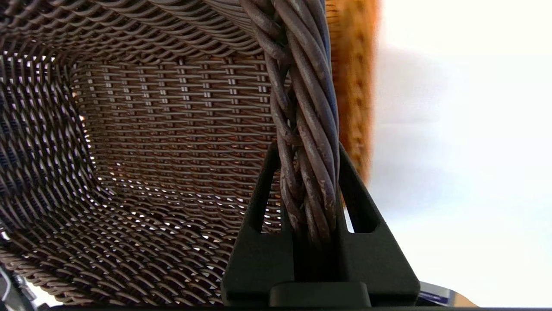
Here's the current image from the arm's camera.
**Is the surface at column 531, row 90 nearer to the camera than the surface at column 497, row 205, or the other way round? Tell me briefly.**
Looks like the surface at column 531, row 90.

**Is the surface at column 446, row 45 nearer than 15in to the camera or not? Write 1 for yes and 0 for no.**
1

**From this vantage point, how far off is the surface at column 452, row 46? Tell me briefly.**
About 9.6in from the camera.

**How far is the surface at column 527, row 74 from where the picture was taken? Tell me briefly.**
About 9.0in.

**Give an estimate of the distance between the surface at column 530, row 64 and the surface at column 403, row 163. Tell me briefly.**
Around 5.1in.

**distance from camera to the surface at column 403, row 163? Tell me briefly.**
The surface at column 403, row 163 sits about 11.6in away.

